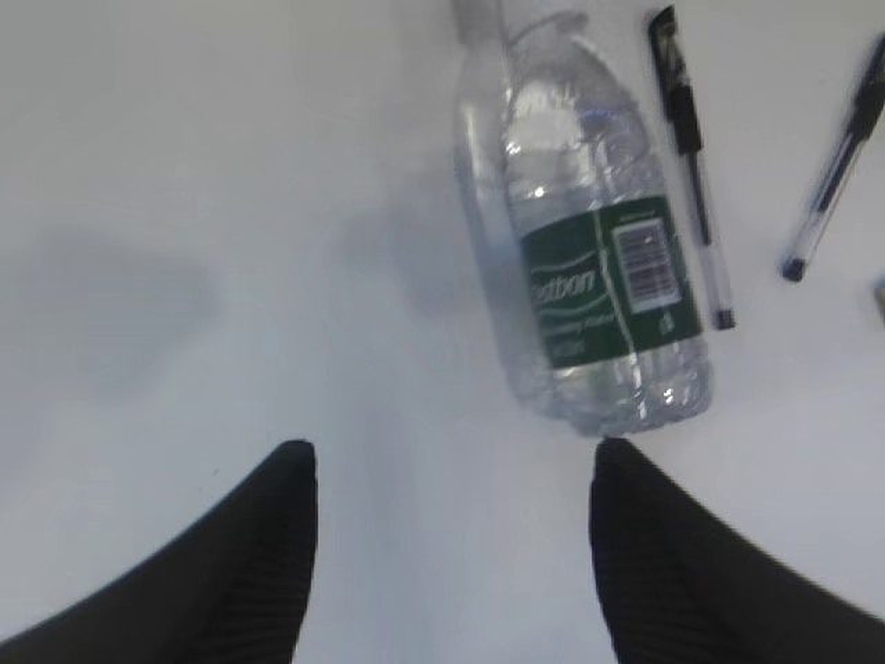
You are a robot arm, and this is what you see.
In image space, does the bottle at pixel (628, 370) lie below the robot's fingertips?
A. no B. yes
A

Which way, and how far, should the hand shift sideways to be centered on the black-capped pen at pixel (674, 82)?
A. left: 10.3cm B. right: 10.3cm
B

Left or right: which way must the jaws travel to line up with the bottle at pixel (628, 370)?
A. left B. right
B

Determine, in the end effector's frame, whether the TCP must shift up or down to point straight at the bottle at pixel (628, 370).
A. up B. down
B

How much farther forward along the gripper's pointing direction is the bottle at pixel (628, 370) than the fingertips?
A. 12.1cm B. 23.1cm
A

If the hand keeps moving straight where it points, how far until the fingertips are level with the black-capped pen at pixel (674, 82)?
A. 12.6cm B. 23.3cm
B

